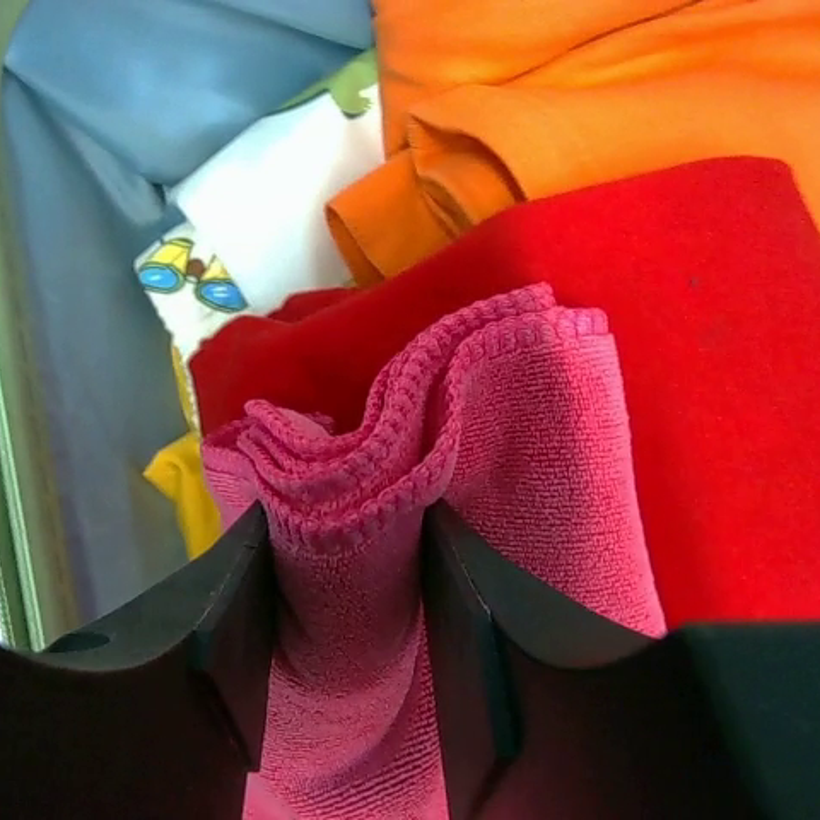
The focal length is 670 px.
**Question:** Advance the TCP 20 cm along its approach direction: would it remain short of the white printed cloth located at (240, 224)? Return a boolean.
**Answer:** false

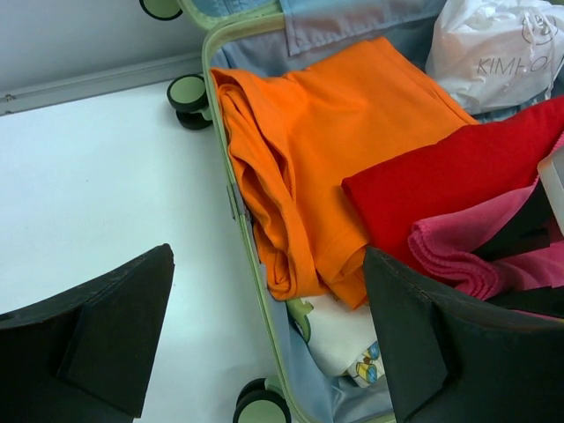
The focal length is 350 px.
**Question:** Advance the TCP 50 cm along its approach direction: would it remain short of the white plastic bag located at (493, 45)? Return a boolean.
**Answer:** false

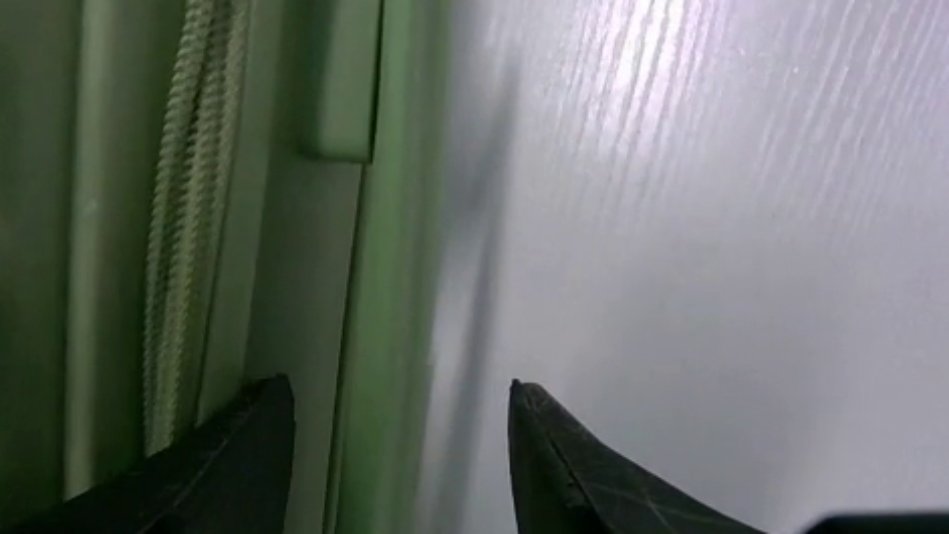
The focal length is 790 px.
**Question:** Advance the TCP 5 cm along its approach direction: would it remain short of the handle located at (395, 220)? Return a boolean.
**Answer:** false

